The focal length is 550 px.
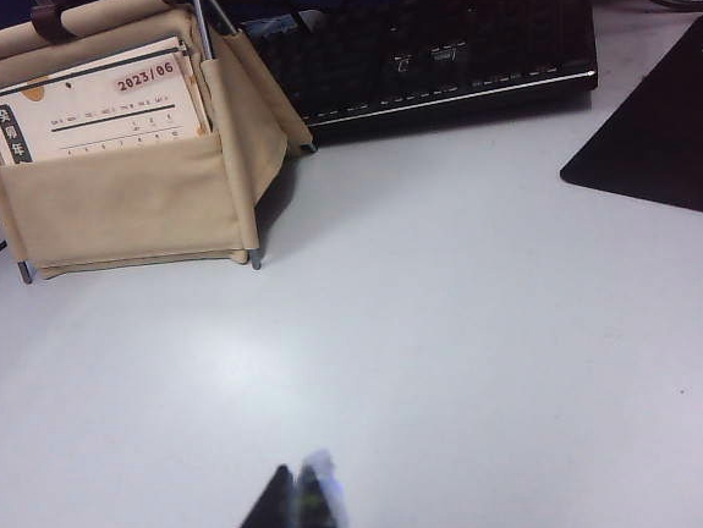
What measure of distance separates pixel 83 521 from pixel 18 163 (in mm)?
246

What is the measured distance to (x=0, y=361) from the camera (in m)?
0.347

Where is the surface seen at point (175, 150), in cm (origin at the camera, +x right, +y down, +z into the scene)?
(-10.4, -6.7, 32.7)

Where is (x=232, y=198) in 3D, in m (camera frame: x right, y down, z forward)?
(-0.070, -0.039, 0.328)

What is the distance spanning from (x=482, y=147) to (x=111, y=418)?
271 millimetres

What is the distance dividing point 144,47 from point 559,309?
0.848 feet

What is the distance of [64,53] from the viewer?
32.8 cm

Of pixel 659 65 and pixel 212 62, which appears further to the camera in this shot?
pixel 659 65

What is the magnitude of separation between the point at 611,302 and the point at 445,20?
0.266 meters

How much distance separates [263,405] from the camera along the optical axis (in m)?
0.260

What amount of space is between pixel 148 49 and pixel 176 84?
2.4cm

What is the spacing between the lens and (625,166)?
12.09 inches

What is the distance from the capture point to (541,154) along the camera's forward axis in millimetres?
341

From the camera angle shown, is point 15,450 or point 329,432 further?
point 15,450

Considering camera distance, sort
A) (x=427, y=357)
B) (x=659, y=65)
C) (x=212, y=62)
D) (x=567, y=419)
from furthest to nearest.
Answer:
(x=659, y=65), (x=212, y=62), (x=427, y=357), (x=567, y=419)

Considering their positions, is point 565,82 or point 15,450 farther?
point 565,82

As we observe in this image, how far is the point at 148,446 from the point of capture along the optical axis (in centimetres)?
26.2

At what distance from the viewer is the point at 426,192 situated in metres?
0.347

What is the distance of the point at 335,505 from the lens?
21.4cm

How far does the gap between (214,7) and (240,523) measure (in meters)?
0.260

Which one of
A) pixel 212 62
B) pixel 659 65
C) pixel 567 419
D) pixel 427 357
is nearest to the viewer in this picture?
pixel 567 419

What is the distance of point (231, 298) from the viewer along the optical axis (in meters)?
0.325

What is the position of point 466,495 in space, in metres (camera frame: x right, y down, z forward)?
(0.041, 0.083, 0.203)
